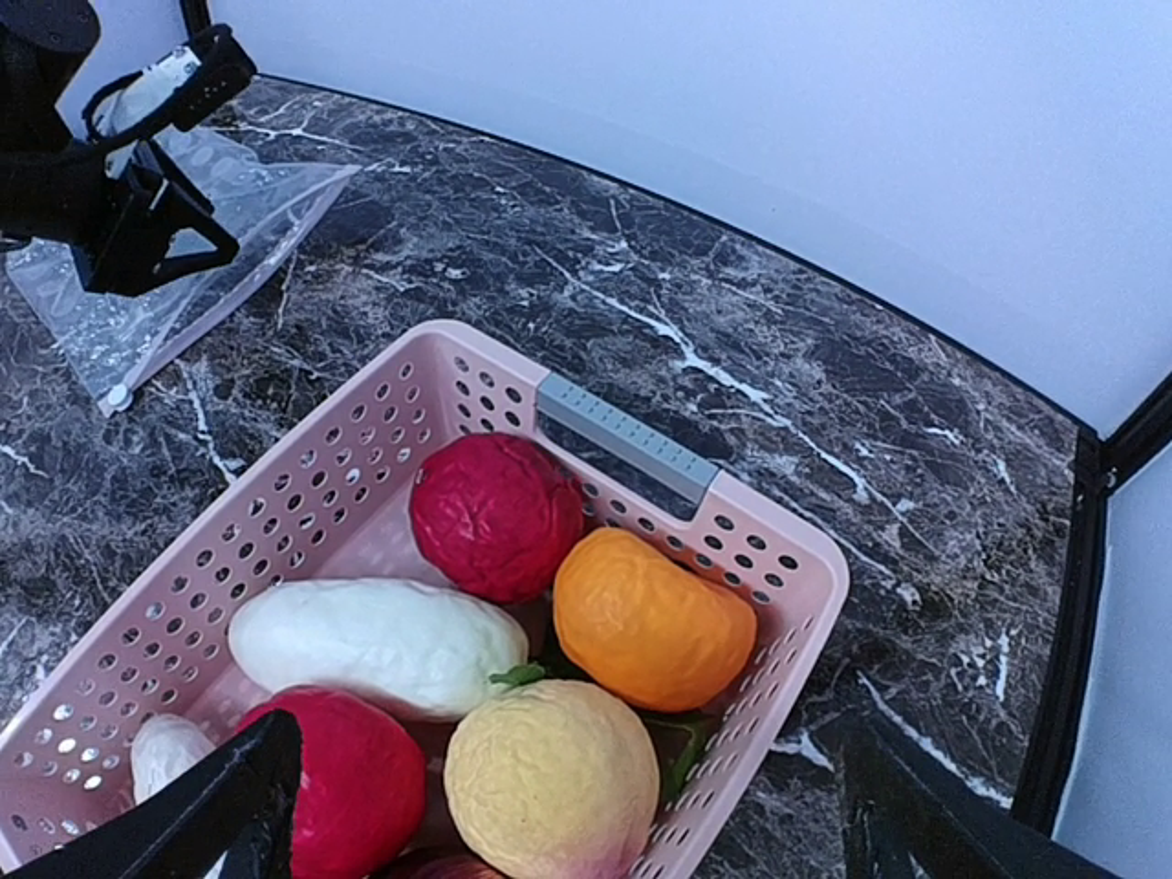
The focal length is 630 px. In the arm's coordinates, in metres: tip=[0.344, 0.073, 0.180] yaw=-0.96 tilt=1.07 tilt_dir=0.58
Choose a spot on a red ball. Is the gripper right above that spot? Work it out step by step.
Red ball: at (499, 522)
Spot straight below the gripper: (553, 795)
Gap right in the picture: about -0.021 m
Gap up in the picture: about 0.099 m
Picture right, in the arm's axes = (cos(yaw), sin(yaw)) = (cos(-0.96), sin(-0.96)) = (0.574, -0.819)
Picture up, in the arm's axes = (-sin(yaw), cos(yaw)) = (0.819, 0.574)
Move = gap right * picture right + gap up * picture up = -0.021 * (0.574, -0.819) + 0.099 * (0.819, 0.574) = (0.069, 0.074) m
New position = tip + move = (0.344, 0.073) + (0.069, 0.074) = (0.413, 0.147) m
Length of the move = sqrt(0.069^2 + 0.074^2) = 0.101 m
Lined up (within 0.02 m)? 0.101 >= 0.02, so no
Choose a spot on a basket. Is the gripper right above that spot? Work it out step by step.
Basket: at (319, 508)
Spot straight below the gripper: (553, 795)
Gap right in the picture: about -0.105 m
Gap up in the picture: about 0.117 m
Picture right, in the arm's axes = (cos(yaw), sin(yaw)) = (cos(-0.96), sin(-0.96)) = (0.574, -0.819)
Picture up, in the arm's axes = (-sin(yaw), cos(yaw)) = (0.819, 0.574)
Move = gap right * picture right + gap up * picture up = -0.105 * (0.574, -0.819) + 0.117 * (0.819, 0.574) = (0.036, 0.153) m
New position = tip + move = (0.344, 0.073) + (0.036, 0.153) = (0.380, 0.226) m
Length of the move = sqrt(0.036^2 + 0.153^2) = 0.157 m
Lined up (within 0.02 m)? 0.157 >= 0.02, so no
